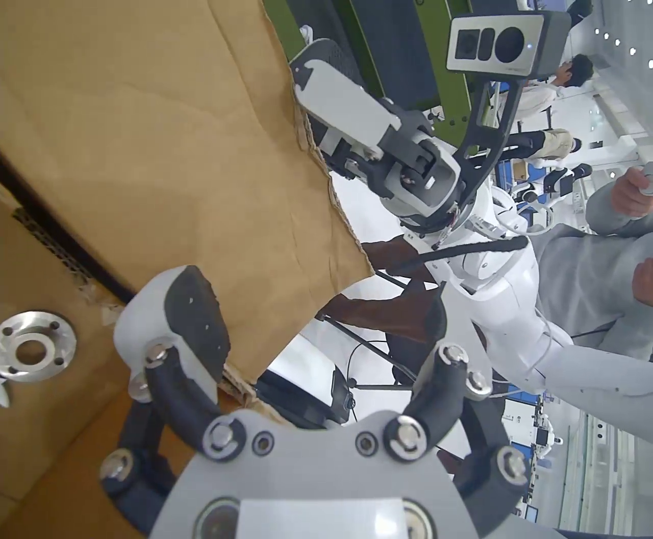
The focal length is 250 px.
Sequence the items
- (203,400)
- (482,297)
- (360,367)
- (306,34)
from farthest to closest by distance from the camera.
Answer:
1. (360,367)
2. (306,34)
3. (482,297)
4. (203,400)

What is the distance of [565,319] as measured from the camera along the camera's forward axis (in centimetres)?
48.4

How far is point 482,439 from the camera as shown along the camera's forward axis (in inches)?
2.74

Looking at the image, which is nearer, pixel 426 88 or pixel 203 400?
pixel 203 400

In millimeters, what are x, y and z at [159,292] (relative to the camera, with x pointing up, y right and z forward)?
(-8, -58, 88)

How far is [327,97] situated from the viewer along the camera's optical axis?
13.4cm

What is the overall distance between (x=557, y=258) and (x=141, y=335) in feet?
2.426

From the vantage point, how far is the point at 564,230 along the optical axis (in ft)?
1.714

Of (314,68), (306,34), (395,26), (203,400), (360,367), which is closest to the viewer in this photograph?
(203,400)

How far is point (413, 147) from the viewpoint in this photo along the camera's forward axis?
0.469ft

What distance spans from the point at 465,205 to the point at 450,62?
10.4 centimetres

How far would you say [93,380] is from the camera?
20.6 cm

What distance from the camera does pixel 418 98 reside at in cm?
81.1

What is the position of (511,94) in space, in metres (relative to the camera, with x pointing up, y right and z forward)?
(0.119, 0.130, 0.152)

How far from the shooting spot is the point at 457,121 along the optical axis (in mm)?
506

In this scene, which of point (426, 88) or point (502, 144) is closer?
point (502, 144)

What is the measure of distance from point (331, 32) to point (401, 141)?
864 millimetres

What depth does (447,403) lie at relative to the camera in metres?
0.067

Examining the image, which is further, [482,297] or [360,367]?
[360,367]

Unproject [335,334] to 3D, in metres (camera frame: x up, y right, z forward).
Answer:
(-0.325, 0.093, 1.273)

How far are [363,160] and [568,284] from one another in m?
0.614

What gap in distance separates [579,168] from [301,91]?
11.866ft

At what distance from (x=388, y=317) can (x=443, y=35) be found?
73.5 centimetres
